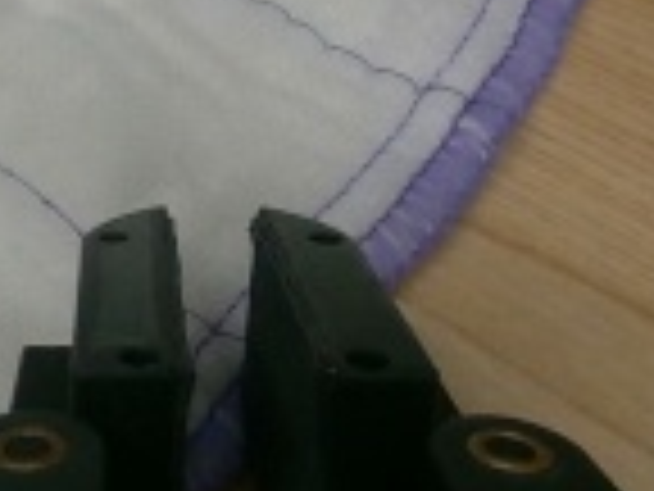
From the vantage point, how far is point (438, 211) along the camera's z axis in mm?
128

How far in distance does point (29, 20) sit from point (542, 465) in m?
0.099

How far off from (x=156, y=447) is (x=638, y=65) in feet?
0.326

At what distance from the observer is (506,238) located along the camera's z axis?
0.130 meters

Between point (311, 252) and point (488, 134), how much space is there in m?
0.051

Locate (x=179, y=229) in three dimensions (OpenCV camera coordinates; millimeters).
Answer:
(-19, -2, 124)

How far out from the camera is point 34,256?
11.8 cm

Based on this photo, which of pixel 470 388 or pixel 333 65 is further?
pixel 333 65

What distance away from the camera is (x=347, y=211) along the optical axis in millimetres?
128

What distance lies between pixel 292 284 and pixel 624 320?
0.055 metres

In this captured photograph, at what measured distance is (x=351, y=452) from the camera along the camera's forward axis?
7.5 cm

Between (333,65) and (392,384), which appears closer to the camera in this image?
(392,384)

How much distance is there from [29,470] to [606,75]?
0.349ft

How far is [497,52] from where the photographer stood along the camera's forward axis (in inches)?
5.68

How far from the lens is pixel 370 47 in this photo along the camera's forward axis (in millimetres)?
143

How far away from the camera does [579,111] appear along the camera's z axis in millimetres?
142

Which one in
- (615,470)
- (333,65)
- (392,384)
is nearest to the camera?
(392,384)

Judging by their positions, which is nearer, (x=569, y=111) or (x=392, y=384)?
(x=392, y=384)

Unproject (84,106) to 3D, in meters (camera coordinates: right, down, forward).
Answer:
(-0.033, -0.019, 0.131)

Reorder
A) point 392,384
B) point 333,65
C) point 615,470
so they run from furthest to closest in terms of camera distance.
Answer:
point 333,65 → point 615,470 → point 392,384

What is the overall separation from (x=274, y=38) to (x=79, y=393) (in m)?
0.080

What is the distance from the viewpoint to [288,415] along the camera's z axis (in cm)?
8.3

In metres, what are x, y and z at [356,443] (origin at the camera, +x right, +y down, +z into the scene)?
(0.002, 0.015, 0.075)
